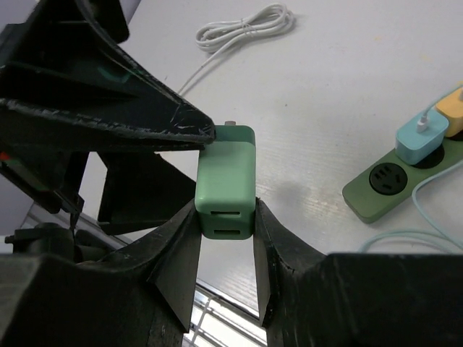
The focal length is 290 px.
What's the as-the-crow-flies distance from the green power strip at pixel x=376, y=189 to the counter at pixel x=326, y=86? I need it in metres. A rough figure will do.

0.18 m

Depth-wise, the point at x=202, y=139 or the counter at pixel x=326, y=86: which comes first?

Going with the point at x=202, y=139.

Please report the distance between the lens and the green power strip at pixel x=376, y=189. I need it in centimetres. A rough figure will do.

That's 30 cm.

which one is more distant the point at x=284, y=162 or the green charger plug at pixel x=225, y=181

The point at x=284, y=162 is deeper.

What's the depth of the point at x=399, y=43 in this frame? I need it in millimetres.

377 mm from the camera.

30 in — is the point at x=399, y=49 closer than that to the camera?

Yes

